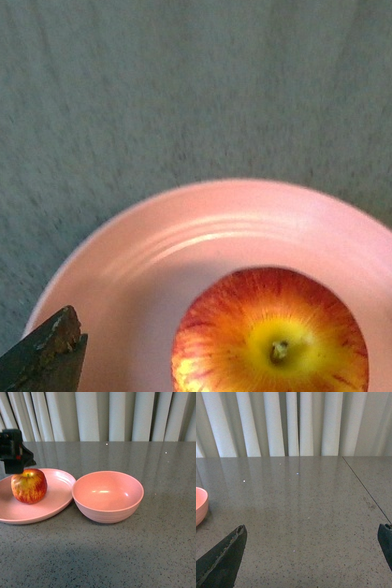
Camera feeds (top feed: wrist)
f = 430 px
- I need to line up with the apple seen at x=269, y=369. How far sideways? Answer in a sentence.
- Seen from the wrist camera, the apple seen at x=269, y=369 is offset from the fingertips by 0.9 cm right.
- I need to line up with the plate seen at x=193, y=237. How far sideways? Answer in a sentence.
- Seen from the wrist camera, the plate seen at x=193, y=237 is offset from the fingertips by 1.9 cm left.
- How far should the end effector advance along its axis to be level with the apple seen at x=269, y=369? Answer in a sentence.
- Only counting the approach direction, the apple seen at x=269, y=369 is forward of the fingertip plane by 1.6 cm.
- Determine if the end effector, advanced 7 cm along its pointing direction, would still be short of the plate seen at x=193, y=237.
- Yes.
